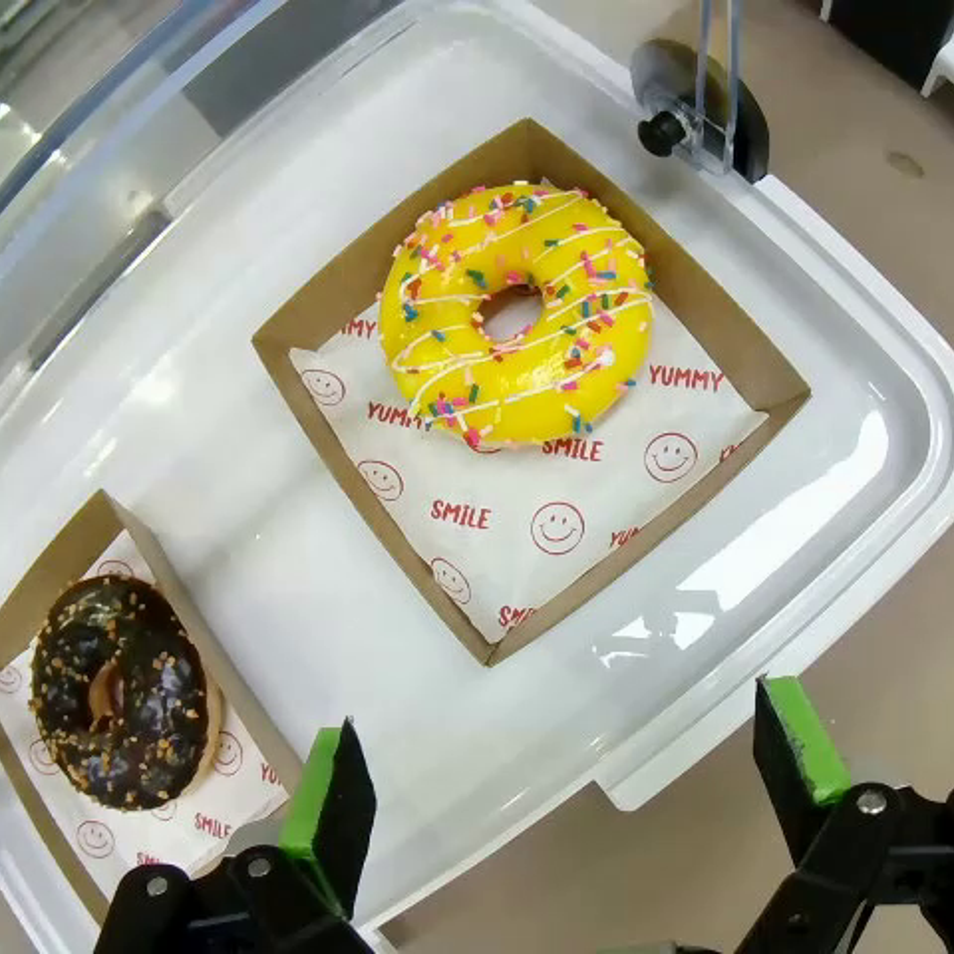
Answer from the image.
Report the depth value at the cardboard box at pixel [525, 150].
24.4 centimeters
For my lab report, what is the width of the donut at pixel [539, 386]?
8.9 centimeters
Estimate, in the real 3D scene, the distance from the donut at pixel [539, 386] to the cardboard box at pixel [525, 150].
9.7 centimeters
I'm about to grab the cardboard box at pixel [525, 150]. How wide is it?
13.7 centimeters
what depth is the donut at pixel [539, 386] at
21.6 centimeters
